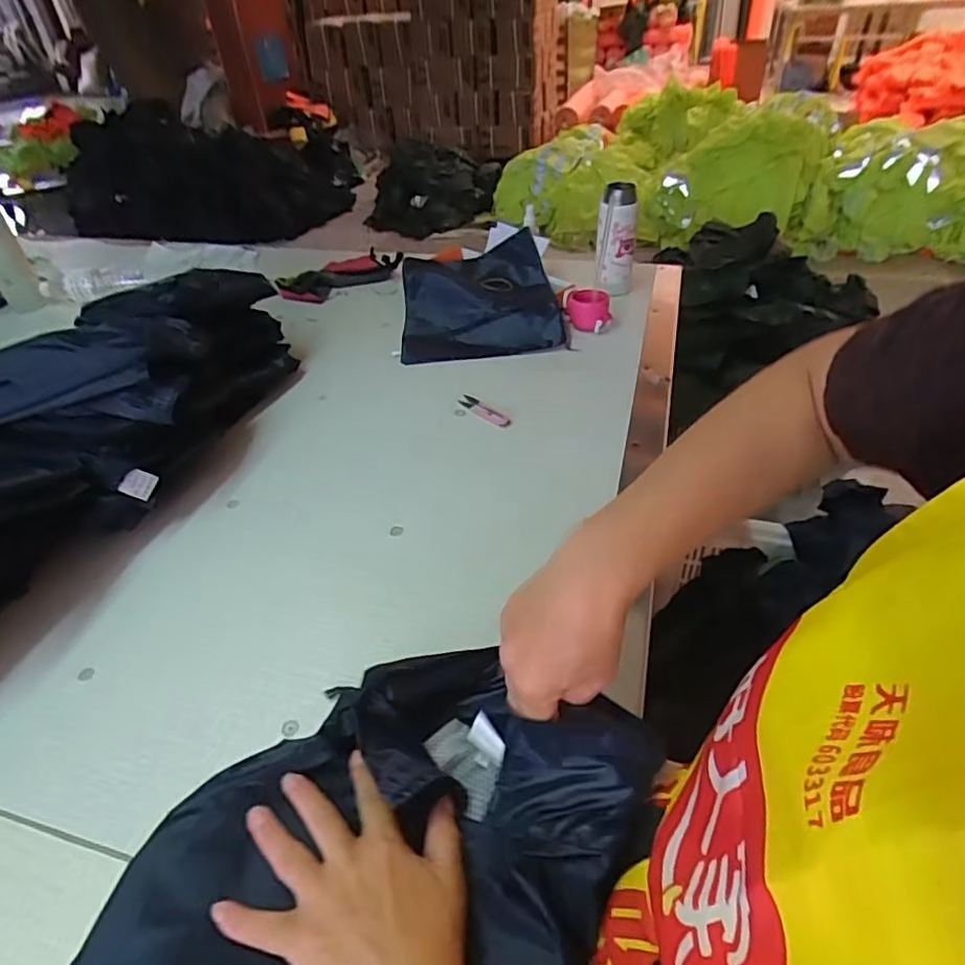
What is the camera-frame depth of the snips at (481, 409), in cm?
85.1
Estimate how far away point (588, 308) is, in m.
0.983
